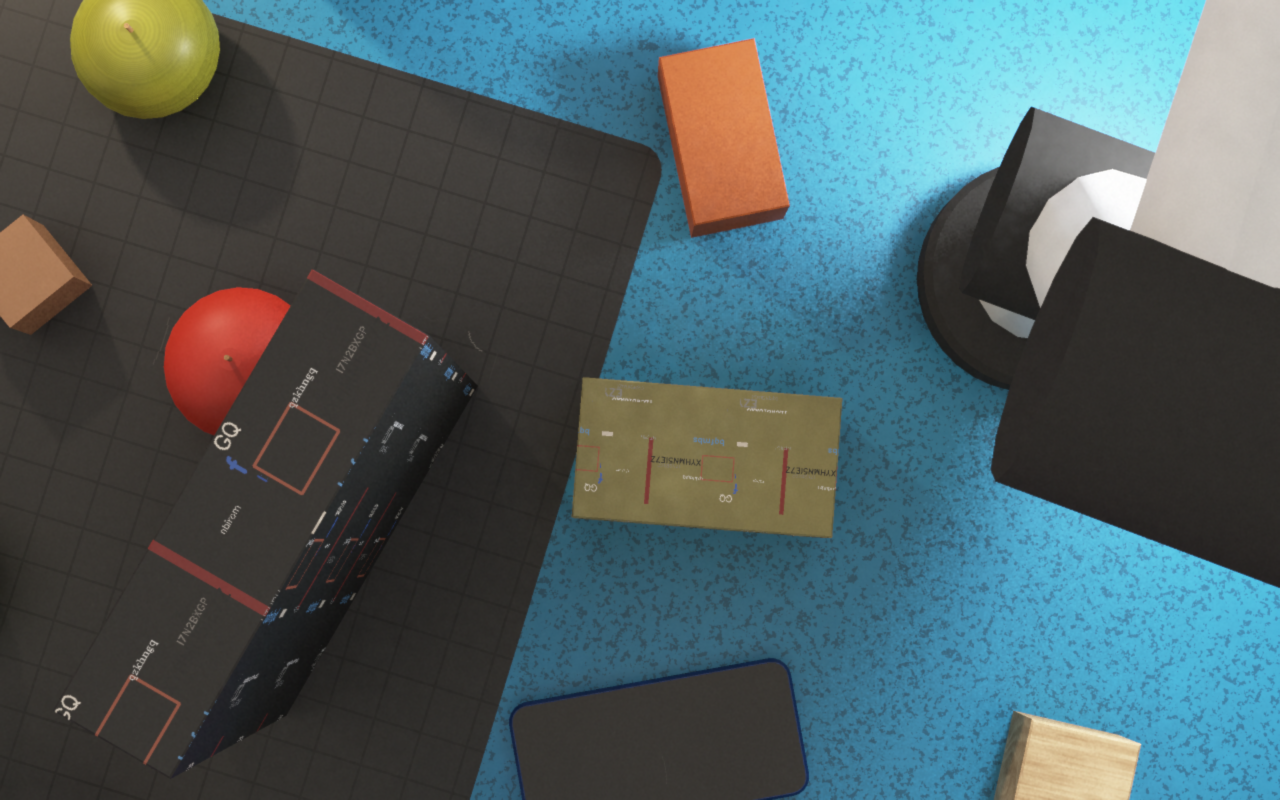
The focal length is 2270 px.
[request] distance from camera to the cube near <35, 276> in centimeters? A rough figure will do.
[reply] 113 cm
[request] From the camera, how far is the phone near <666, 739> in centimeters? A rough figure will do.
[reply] 116 cm
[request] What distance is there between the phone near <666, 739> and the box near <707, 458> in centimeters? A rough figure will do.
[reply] 16 cm
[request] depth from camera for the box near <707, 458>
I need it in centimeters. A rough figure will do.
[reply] 109 cm
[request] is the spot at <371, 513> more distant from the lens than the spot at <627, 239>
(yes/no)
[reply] no
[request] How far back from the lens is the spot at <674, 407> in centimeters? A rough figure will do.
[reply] 109 cm
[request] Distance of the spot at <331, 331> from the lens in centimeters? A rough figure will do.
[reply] 87 cm
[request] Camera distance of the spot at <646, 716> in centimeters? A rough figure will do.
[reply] 116 cm
